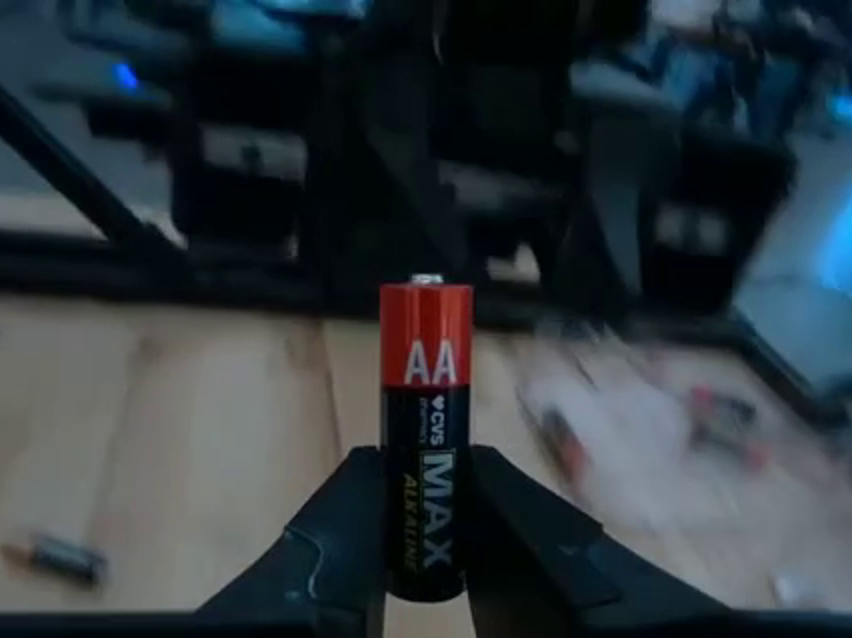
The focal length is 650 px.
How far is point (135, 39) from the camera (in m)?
0.91
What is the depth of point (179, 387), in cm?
43.0
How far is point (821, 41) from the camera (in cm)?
374.5
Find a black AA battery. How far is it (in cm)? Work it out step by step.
Location: (425, 451)
Endpoints: (381, 439), (469, 439)
Span in the image = 469 - 381 = 88 px
Actual span ~ 1.3 cm
Depth = focal length * actual span / span in the image = 650 * 1.3 / 88 = 9.6 cm
